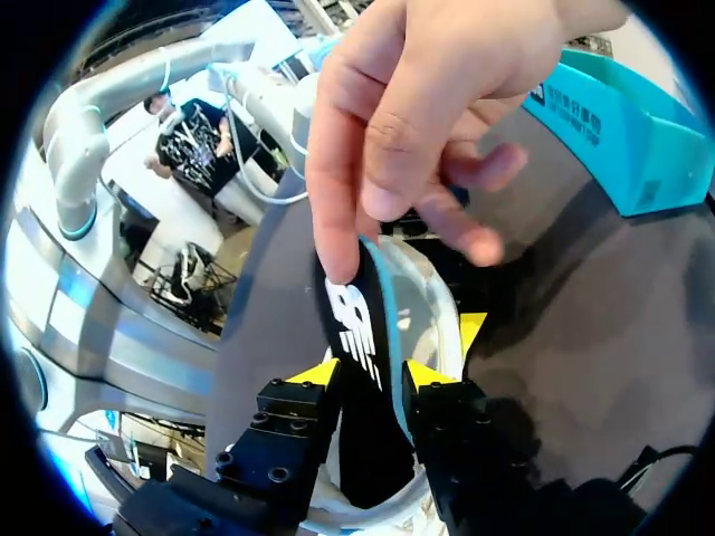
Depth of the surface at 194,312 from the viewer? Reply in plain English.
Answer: About 65.7 inches from the camera.
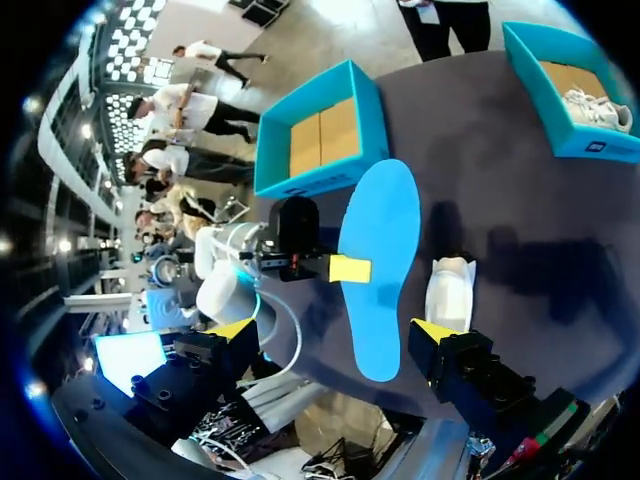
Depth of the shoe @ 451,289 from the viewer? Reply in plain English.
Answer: About 12.5 inches from the camera.
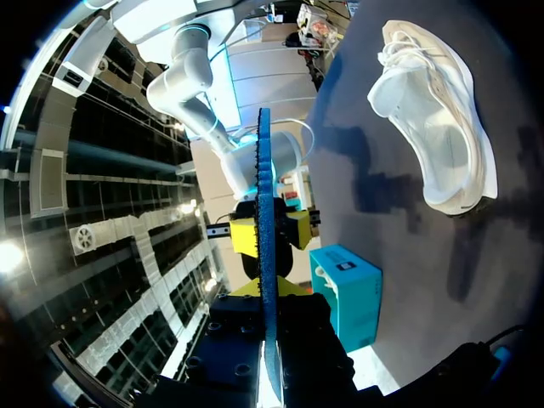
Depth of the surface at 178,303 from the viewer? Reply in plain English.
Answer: About 172.2 inches from the camera.
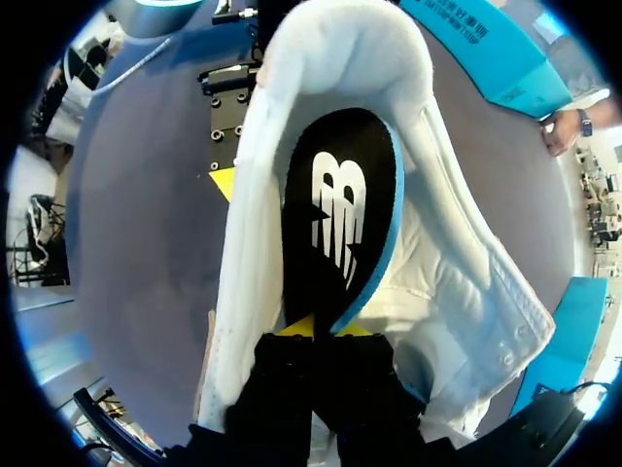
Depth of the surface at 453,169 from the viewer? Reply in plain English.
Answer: About 2.5 inches from the camera.
